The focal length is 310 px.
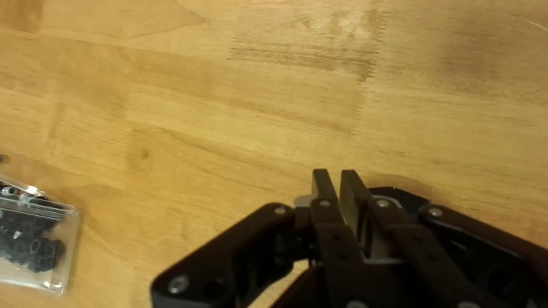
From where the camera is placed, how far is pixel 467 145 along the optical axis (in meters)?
0.234

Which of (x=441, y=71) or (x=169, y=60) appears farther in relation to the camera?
(x=169, y=60)

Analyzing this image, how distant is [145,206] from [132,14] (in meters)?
0.211

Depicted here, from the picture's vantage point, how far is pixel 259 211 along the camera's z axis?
0.122 meters

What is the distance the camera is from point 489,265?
0.334 feet

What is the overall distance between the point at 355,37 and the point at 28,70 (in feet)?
1.343

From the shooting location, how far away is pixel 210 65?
31.2 cm

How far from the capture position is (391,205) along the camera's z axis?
0.128m

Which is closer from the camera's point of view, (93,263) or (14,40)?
(93,263)

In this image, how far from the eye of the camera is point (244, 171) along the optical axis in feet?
0.983

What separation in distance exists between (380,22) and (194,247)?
27.1 centimetres

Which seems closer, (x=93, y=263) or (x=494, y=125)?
(x=494, y=125)

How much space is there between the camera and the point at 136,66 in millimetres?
344

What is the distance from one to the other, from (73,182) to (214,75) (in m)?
0.226

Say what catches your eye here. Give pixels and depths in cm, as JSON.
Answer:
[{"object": "mouse", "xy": [406, 200], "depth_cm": 23.8}]

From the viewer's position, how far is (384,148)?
25.5cm

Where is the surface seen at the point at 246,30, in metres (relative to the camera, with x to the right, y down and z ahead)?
(-0.027, -0.119, 0.298)

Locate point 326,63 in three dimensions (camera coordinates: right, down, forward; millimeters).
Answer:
(44, -79, 272)
